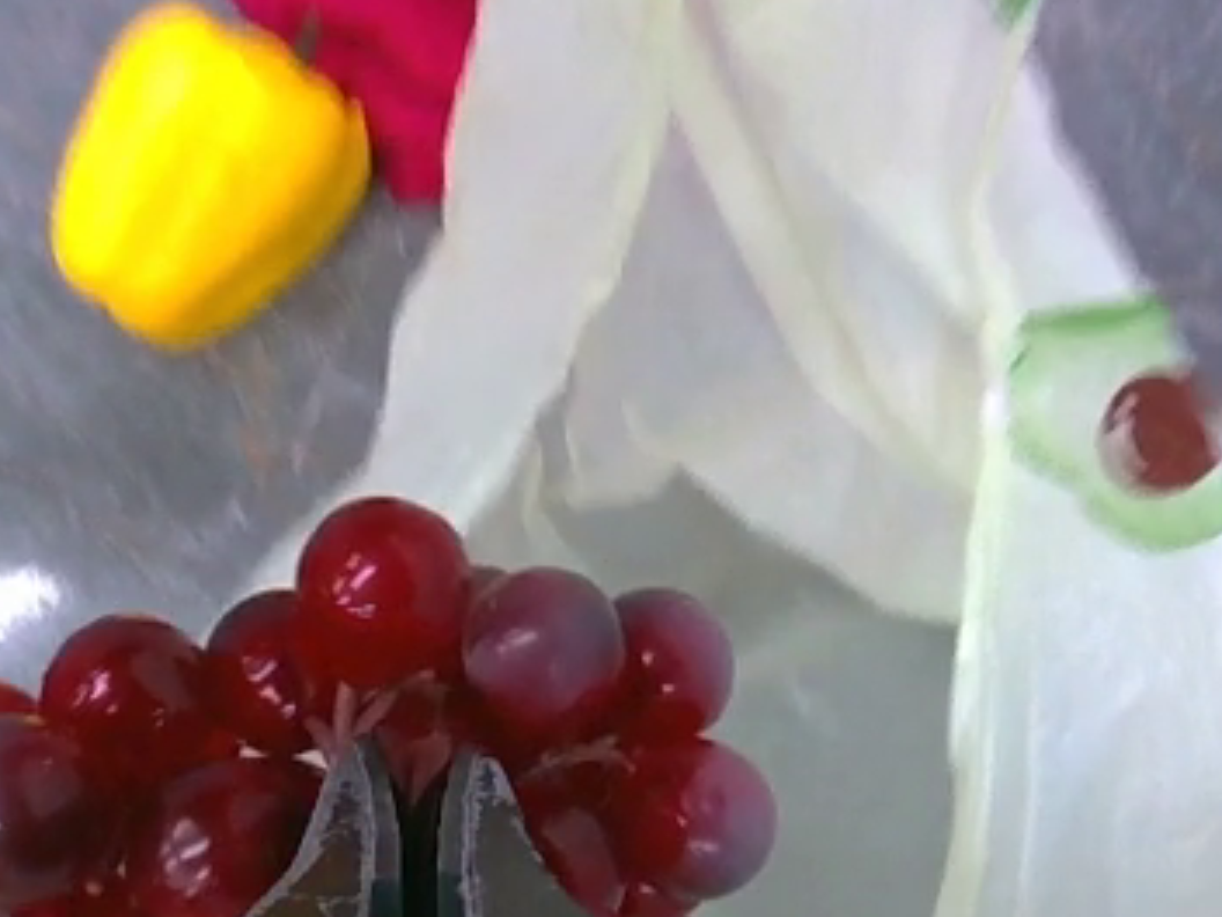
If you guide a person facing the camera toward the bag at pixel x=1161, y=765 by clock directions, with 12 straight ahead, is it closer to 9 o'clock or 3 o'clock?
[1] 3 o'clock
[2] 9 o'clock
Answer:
[2]
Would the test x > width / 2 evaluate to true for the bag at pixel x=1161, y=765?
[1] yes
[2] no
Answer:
[1]
